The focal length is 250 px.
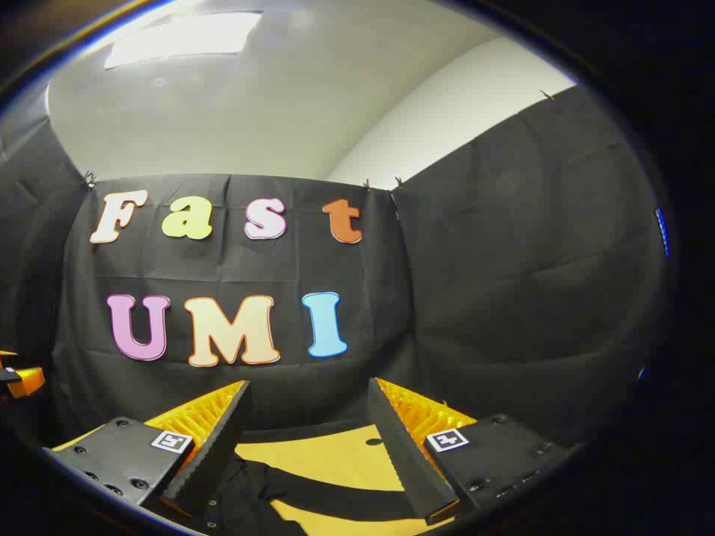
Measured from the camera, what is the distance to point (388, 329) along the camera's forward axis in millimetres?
1085

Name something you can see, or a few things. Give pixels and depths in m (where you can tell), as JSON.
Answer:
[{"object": "table", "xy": [334, 461], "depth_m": 0.481}, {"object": "garment", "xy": [240, 499]}]

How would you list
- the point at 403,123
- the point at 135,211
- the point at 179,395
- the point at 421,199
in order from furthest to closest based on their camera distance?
the point at 403,123, the point at 421,199, the point at 135,211, the point at 179,395

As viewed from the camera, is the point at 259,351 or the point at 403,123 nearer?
the point at 259,351

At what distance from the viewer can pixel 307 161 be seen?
2878 millimetres

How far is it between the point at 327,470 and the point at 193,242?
3.427 feet

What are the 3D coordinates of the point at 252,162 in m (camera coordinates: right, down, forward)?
(-1.214, -1.547, 2.624)

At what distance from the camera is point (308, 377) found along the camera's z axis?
0.844 m

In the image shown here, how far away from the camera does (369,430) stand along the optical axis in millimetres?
700

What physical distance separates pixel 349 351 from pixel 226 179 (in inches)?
42.65

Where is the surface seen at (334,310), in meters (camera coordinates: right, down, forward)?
(-0.091, 0.196, 1.006)

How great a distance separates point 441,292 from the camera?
1073 millimetres

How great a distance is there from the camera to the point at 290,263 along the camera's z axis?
1.005m

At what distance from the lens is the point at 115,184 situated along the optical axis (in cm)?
68.3

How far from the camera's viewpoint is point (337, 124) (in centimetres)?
229.0

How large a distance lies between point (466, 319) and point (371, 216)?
2.485 ft

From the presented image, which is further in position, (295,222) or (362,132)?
(362,132)

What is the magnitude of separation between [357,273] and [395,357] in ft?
1.556
